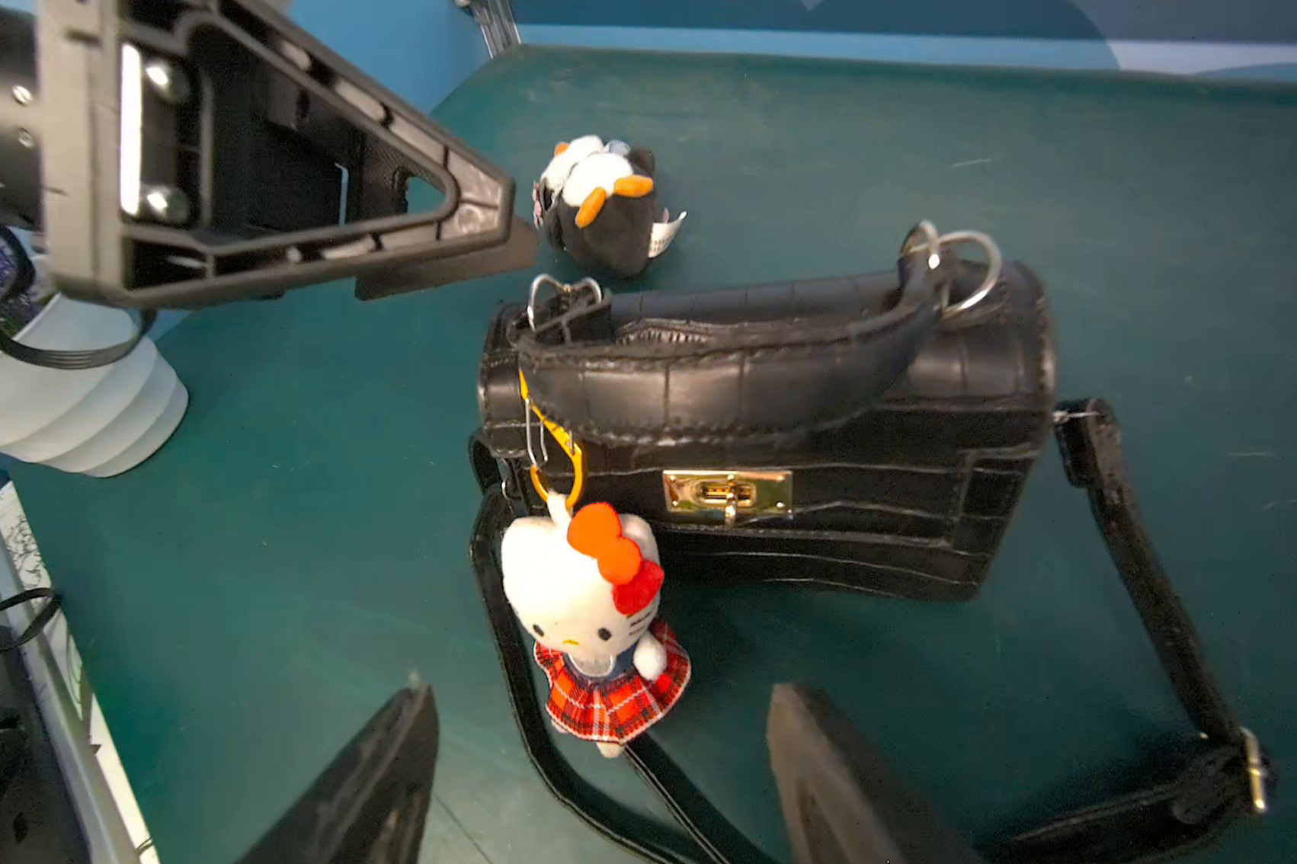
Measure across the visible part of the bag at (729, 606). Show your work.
Physical span: about 25.9 cm
Opposite edges: (506, 679), (1124, 480)
Span in the image = sqrt((1124 - 506)^2 + (679 - 480)^2) = 649 px
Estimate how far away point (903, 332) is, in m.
0.109
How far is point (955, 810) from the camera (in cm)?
19.2
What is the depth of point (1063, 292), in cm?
30.1
